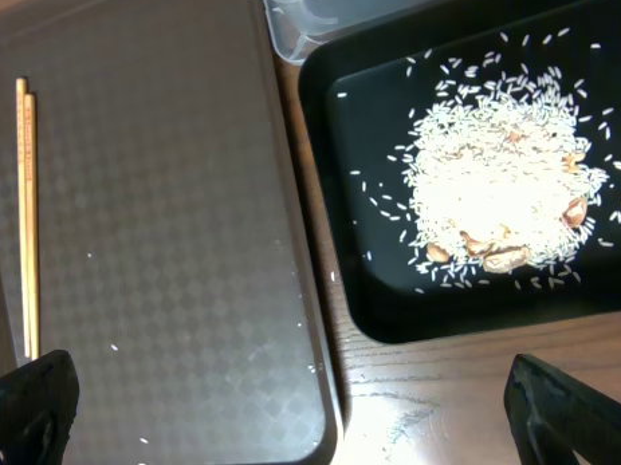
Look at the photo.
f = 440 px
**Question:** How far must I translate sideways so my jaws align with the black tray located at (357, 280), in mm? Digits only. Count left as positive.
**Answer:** -47

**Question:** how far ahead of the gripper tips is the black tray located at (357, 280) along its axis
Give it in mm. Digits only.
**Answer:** 185

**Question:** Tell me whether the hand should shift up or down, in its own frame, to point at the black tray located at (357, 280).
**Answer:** down

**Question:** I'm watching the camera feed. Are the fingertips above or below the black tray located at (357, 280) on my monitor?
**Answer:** below

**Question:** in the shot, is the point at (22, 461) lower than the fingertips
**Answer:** yes

